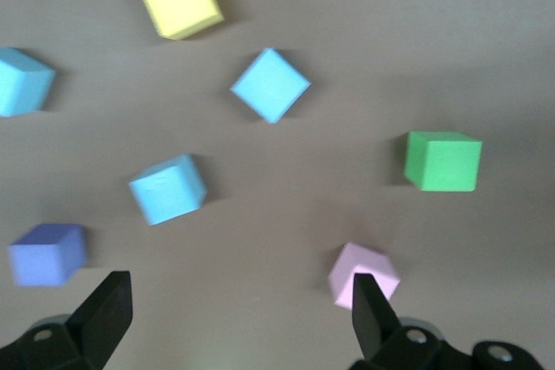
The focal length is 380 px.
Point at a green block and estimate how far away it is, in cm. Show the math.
Pixel: (442, 161)
Edge pixels: (441, 191), (444, 133)
Size in the image = √((444 − 441)² + (191 − 133)²) = 58 px
Actual size ≈ 7.0 cm
Depth = focal length × actual size ÷ size in the image = 380 × 7.0 ÷ 58 = 45.9 cm
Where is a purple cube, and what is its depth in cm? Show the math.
Pixel: (45, 258)
Edge pixels: (47, 224), (47, 285)
Size in the image = 285 − 224 = 61 px
Actual size ≈ 8.3 cm
Depth = focal length × actual size ÷ size in the image = 380 × 8.3 ÷ 61 = 51.7 cm
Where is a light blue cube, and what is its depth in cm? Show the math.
Pixel: (269, 86)
Edge pixels: (251, 107), (289, 64)
Size in the image = √((289 − 251)² + (107 − 64)²) = 57 px
Actual size ≈ 6.3 cm
Depth = focal length × actual size ÷ size in the image = 380 × 6.3 ÷ 57 = 42.0 cm
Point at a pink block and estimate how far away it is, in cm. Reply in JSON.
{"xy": [356, 259], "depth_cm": 48.5}
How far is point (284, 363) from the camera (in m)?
0.580
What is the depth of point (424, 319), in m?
0.553
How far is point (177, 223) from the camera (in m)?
0.525
